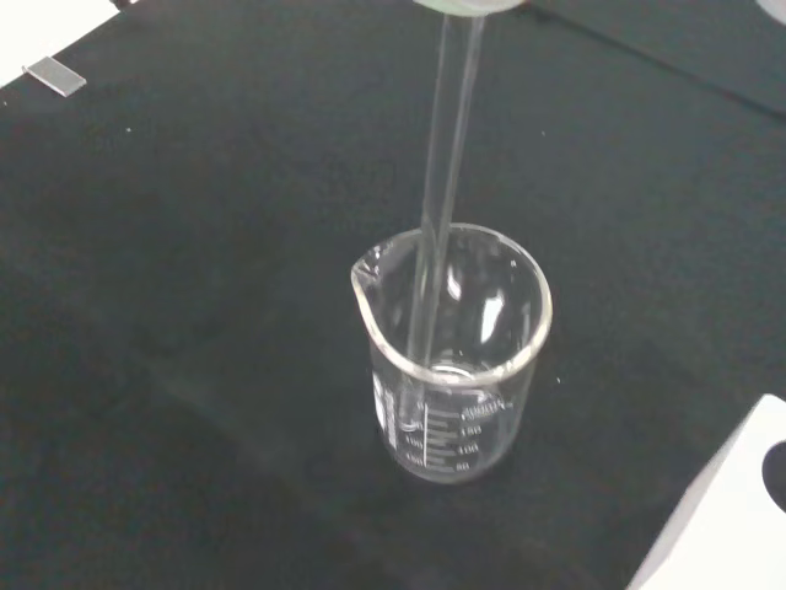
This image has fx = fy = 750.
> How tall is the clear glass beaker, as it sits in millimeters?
Around 97 mm.
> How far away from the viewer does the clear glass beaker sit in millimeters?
Around 276 mm.
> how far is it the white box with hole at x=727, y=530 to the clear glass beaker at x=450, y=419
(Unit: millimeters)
Around 96 mm.
